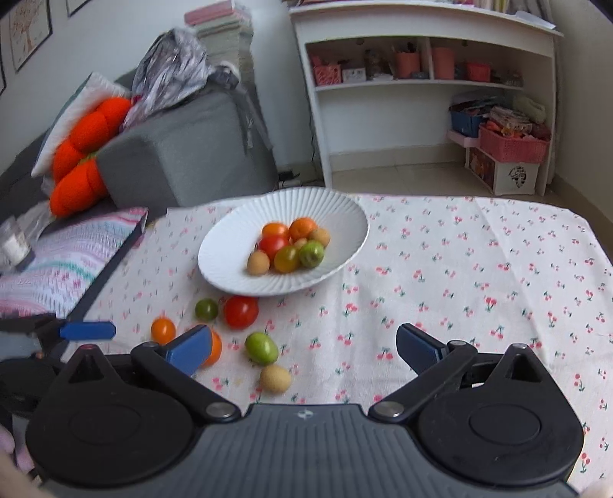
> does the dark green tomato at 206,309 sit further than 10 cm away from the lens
Yes.
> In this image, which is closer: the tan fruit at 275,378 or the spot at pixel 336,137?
The tan fruit at 275,378.
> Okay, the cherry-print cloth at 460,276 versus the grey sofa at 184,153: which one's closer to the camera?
The cherry-print cloth.
